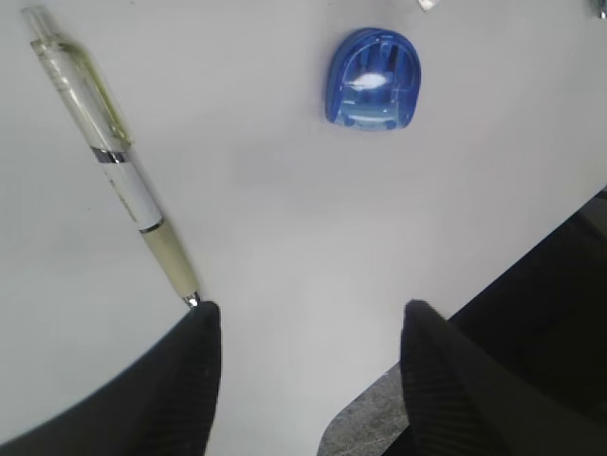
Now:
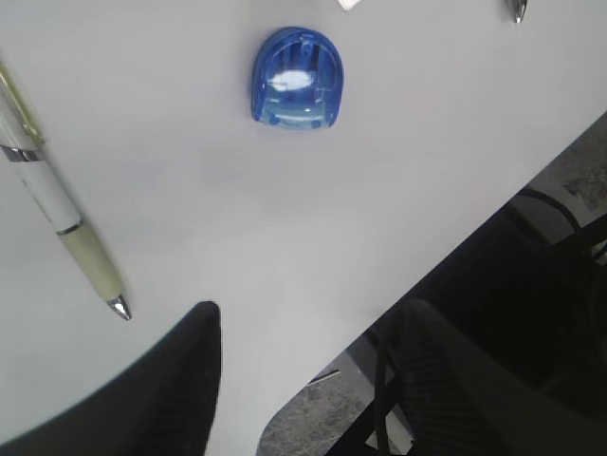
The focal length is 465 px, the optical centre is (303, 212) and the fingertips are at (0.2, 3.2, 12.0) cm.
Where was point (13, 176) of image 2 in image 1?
[102, 176]
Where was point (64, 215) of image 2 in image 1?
[147, 214]
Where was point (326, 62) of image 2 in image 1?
[404, 62]
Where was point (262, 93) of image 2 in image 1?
[338, 95]
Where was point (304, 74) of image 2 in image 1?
[381, 75]
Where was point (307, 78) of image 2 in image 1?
[383, 79]
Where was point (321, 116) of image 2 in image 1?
[395, 116]
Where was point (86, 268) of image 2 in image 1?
[165, 265]
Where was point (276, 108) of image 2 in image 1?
[351, 110]
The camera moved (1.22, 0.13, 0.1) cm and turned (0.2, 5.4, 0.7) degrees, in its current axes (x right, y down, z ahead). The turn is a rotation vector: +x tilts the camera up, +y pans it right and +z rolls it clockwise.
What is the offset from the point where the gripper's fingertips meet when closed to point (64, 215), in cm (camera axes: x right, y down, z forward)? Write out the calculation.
Same point in image 1: (147, 214)
Lens distortion: small, but the point shifts too little to triangulate reliably
Depth by eye: about 19.6 cm
Right of the camera = (x - centre x) * depth / focal length = (64 - 303) * 19.6 / 465 = -10.1 cm
Down from the camera = (y - centre y) * depth / focal length = (215 - 212) * 19.6 / 465 = 0.1 cm
Offset = (right, down, depth) - fingertips = (-10.1, 0.1, 19.6) - (0.2, 3.2, 12.0) = (-10.3, -3.1, 7.6) cm
Between the fingers? no
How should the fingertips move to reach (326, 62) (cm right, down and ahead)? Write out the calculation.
Same point in image 1: (404, 62)
Lens distortion: small
Without the rotation = (404, 62) rotated by (-0.2, -5.4, -0.7) degrees = (357, 65)
Disparity in x = 357 - 326 = 31 px
Pixels from centre = 357 - 303 = 54 px
Depth = (focal length * move right - pixels from centre * move ahead) / disparity = (465 * 1.22 - 54 * 0.1) / 31 = (567.3 - 5.4) / 31 = 561.9 / 31 = 18.1 cm
Right of the camera = (x - centre x) * depth / focal length = (326 - 303) * 18.1 / 465 = 0.9 cm
Down from the camera = (y - centre y) * depth / focal length = (62 - 212) * 18.1 / 465 = -5.8 cm
Offset = (right, down, depth) - fingertips = (0.9, -5.8, 18.1) - (0.2, 3.2, 12.0) = (0.7, -9.0, 6.1) cm
Between the fingers? no
